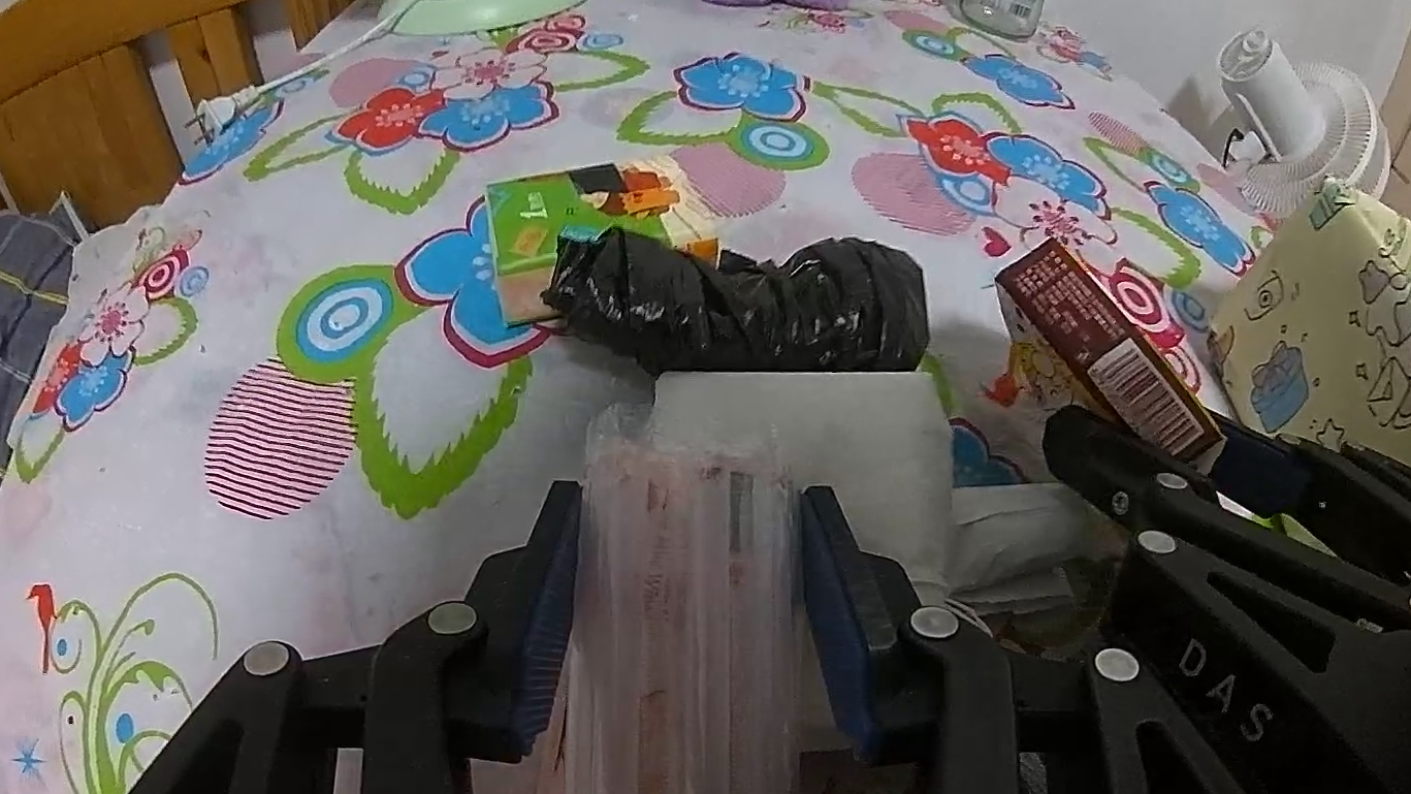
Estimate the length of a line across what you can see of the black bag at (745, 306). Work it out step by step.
Real span ≈ 10.9 cm
Edge pixels: (543, 297), (925, 314)
Span in pixels = sqrt((925 - 543)^2 + (314 - 297)^2) = 382 px
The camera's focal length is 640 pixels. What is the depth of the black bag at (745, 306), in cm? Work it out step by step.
Distance from the camera = focal length * real span / span in pixels = 640 * 10.9 / 382 = 18.3 cm
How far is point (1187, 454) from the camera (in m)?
0.117
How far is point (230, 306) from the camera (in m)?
0.202
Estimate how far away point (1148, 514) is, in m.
0.093
